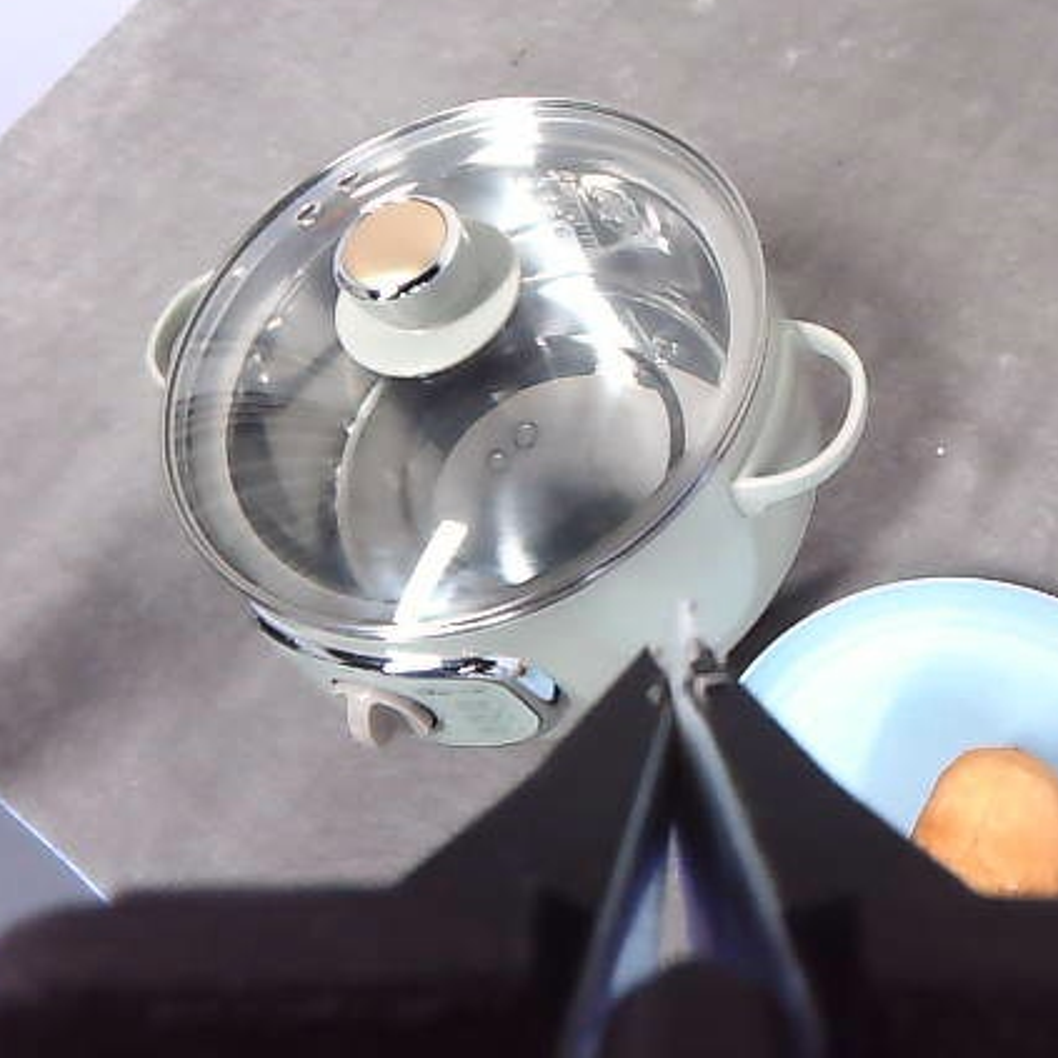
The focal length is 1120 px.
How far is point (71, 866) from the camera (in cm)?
50.9
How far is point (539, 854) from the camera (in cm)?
8.3
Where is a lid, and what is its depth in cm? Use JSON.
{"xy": [453, 431], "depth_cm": 54.4}
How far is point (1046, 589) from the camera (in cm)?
46.8
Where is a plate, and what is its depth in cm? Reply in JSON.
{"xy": [904, 676], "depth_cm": 45.7}
